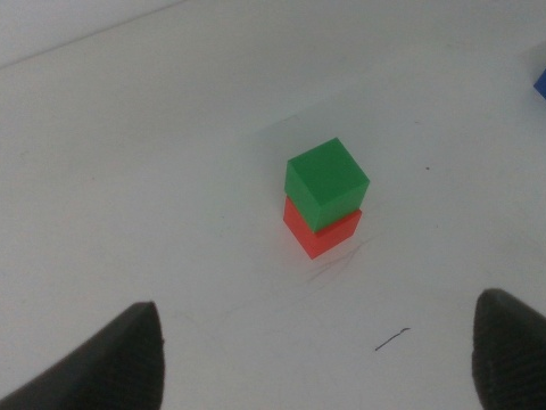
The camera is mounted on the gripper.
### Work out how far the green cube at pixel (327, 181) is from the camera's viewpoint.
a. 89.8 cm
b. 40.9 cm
b.

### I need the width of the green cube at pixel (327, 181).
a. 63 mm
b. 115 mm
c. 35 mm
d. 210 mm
a.

